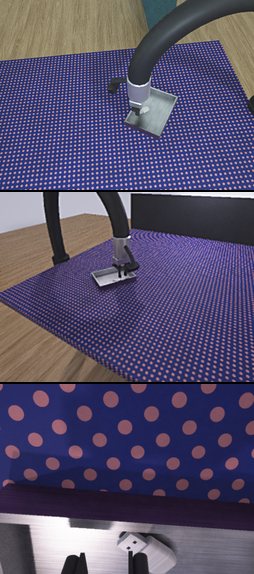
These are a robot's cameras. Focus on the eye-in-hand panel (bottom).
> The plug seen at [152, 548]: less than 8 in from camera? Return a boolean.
True
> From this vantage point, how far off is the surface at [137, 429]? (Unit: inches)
3.7 in
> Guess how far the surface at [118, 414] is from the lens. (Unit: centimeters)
9.2 cm
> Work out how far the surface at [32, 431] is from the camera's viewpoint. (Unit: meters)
0.096 m
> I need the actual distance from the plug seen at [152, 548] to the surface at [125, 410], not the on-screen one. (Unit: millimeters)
72 mm
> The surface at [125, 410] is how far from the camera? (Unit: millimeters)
91 mm
